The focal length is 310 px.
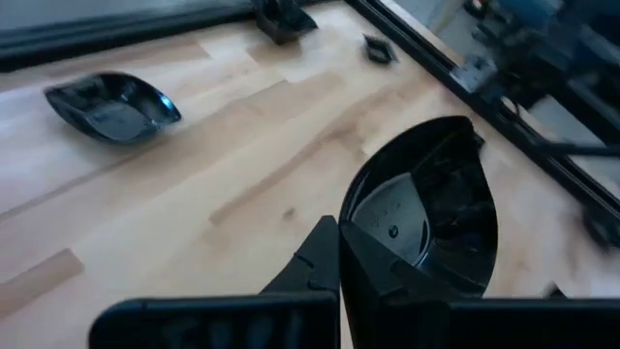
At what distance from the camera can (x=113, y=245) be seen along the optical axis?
24.8 cm

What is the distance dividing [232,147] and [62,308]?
7.86 inches

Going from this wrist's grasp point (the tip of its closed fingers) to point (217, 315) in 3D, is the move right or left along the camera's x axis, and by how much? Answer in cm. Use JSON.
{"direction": "left", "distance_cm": 2.1}

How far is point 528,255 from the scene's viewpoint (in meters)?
0.44

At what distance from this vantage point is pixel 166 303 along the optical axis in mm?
36

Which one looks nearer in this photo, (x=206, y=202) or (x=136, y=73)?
(x=206, y=202)

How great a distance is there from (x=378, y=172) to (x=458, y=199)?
4.8 centimetres

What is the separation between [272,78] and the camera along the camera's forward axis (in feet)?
1.44

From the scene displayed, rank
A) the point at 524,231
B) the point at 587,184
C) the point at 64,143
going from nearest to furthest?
the point at 64,143 < the point at 524,231 < the point at 587,184

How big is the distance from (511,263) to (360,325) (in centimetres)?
42.9

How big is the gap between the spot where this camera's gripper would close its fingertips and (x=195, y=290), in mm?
193

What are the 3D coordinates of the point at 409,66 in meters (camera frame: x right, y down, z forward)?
(0.189, -0.217, 0.612)

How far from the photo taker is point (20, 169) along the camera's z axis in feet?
0.83

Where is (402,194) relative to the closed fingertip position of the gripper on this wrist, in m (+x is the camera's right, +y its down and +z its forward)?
(0.030, -0.012, 0.030)

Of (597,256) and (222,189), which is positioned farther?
(597,256)

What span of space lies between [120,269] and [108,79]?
18.5 centimetres

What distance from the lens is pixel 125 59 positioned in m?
0.35

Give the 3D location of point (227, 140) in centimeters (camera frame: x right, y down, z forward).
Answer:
(-9.5, -4.2, 35.0)

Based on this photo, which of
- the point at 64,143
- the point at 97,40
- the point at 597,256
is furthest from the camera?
the point at 597,256

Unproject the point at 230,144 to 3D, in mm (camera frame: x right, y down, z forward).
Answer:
(-91, -36, 347)

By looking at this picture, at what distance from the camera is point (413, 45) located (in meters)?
0.63

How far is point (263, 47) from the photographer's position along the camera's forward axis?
1.530 ft

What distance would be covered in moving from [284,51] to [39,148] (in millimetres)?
333

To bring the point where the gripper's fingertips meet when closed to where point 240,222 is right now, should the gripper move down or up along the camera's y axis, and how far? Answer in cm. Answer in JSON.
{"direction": "down", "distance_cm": 2.4}

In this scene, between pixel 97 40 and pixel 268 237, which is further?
pixel 97 40

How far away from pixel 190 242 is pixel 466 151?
0.752ft

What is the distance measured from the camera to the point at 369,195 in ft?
0.42
